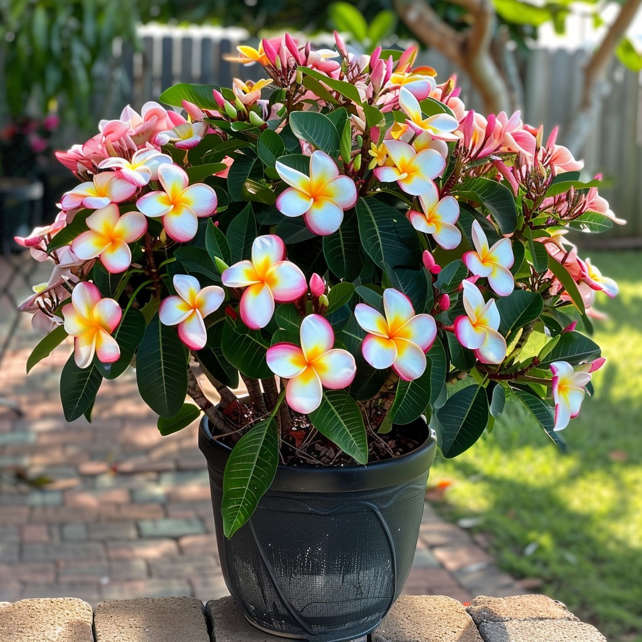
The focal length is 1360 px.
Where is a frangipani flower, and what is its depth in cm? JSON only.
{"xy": [311, 365], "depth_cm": 122.0}
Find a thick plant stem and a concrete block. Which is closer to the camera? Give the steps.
Thick plant stem: pixel (205, 404), depth ~ 141.7 cm
Concrete block: pixel (517, 609), depth ~ 157.0 cm
Depths: 141.7 < 157.0
Answer: thick plant stem
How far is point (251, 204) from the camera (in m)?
1.340
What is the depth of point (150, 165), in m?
1.288
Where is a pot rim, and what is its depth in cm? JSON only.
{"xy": [333, 473], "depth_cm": 135.2}
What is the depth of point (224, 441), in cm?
144.6
